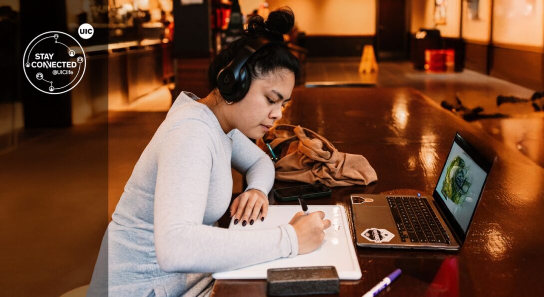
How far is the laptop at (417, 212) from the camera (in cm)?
125.2
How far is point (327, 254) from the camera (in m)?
1.086
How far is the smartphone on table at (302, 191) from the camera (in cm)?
156.3
